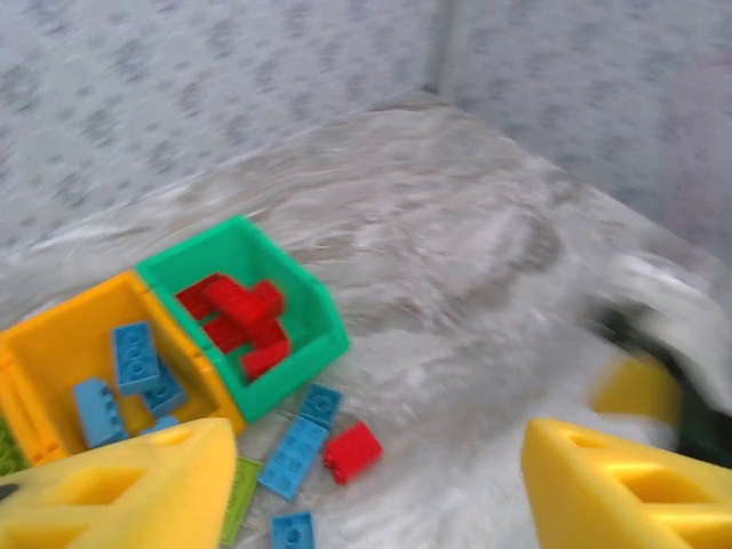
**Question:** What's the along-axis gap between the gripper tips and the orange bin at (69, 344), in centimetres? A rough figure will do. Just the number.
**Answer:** 27

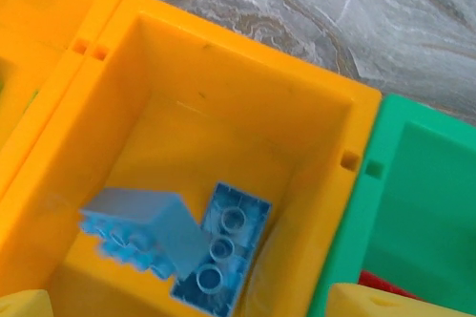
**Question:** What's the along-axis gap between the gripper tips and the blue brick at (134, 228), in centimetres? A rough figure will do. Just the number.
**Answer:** 6

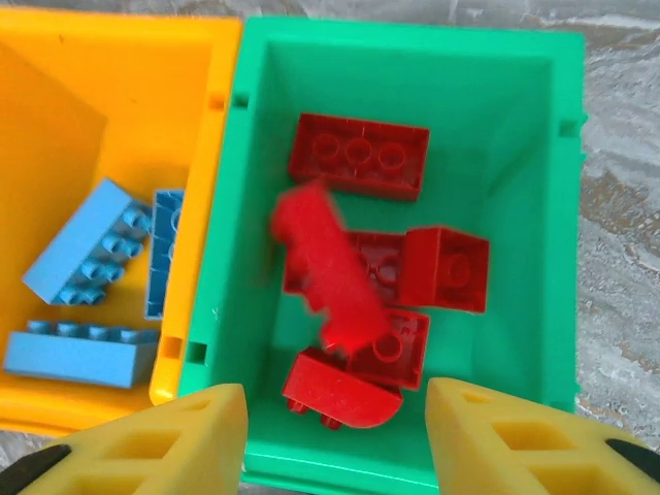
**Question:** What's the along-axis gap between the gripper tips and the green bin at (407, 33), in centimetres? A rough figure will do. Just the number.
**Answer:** 9

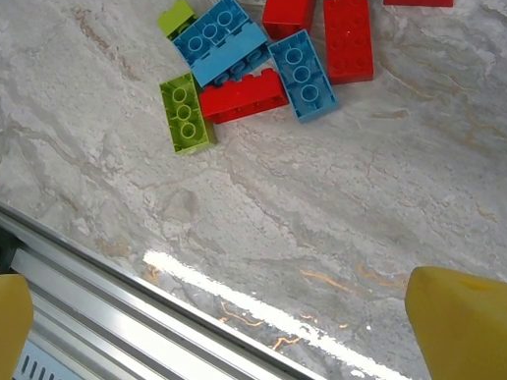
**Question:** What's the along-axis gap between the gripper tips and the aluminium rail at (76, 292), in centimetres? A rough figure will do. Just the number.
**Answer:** 20

